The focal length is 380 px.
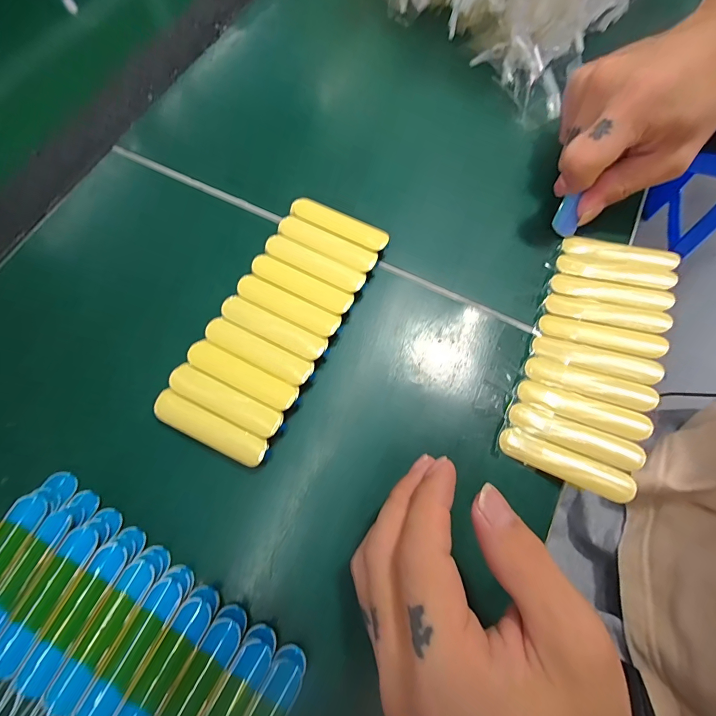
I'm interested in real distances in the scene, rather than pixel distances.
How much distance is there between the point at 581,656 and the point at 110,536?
197mm

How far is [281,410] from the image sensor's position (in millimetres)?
192

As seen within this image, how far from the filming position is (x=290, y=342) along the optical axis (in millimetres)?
205

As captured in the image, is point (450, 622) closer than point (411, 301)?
Yes

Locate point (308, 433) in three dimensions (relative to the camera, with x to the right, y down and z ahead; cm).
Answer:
(-2.7, 4.0, 20.2)

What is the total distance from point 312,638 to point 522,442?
0.137m

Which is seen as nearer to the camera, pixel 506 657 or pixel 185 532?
pixel 506 657

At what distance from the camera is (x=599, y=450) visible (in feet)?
0.617

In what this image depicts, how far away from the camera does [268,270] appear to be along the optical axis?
22.0cm

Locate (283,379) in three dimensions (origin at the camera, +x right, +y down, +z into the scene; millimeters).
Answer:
(-39, 11, 198)

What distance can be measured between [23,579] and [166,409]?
0.303ft

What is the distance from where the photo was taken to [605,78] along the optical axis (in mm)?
204

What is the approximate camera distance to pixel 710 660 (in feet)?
0.882

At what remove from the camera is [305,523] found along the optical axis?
0.187 metres

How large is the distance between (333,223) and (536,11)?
0.229 m

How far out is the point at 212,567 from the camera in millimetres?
183

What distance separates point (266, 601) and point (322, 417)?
0.090 metres

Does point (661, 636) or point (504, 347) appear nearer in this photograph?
point (504, 347)

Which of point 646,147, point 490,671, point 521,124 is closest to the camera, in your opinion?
point 490,671

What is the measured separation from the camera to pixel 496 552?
0.126m

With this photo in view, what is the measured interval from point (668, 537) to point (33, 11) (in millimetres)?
1742

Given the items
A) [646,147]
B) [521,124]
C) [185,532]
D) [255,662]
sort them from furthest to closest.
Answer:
[521,124] > [646,147] > [185,532] > [255,662]

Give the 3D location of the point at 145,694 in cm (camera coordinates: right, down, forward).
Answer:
(-8.9, 14.2, 15.8)
